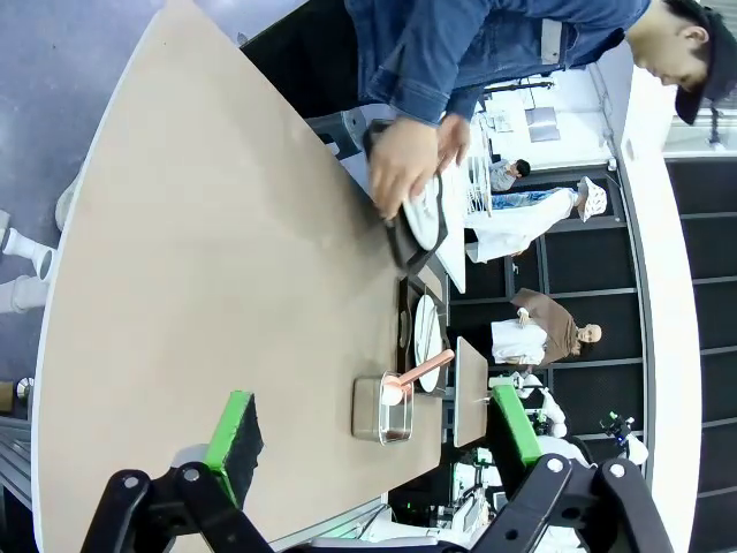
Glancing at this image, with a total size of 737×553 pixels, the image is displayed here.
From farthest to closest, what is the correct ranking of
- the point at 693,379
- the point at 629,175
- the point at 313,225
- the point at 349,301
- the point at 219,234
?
the point at 629,175
the point at 693,379
the point at 349,301
the point at 313,225
the point at 219,234

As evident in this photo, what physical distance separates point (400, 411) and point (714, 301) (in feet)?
14.132

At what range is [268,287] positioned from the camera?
50.3 centimetres

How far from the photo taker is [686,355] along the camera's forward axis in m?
3.276

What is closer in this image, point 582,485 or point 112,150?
point 582,485

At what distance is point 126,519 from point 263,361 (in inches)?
16.32

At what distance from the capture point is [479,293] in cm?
464.9

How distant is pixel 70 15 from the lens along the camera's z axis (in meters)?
0.866

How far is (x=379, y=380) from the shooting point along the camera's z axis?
66.8cm

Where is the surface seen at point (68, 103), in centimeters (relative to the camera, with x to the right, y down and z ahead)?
(-88.1, -52.9, 92.4)

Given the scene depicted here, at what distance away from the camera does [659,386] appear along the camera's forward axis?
3332mm

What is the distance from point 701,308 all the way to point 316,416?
4460 millimetres

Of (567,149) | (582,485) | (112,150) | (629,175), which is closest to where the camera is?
(582,485)

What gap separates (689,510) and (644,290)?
7.832ft

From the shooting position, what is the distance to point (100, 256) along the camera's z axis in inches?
11.35

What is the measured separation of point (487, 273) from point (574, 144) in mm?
1913

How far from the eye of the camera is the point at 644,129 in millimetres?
3625

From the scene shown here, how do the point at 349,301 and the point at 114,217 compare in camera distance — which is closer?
the point at 114,217

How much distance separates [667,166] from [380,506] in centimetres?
486.7

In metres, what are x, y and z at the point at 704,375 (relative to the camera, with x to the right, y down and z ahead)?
(3.357, 0.919, 3.131)

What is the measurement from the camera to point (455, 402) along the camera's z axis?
2093 mm

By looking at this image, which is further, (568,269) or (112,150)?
(568,269)

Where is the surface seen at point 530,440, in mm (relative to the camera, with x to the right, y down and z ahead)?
(46, 45, 106)
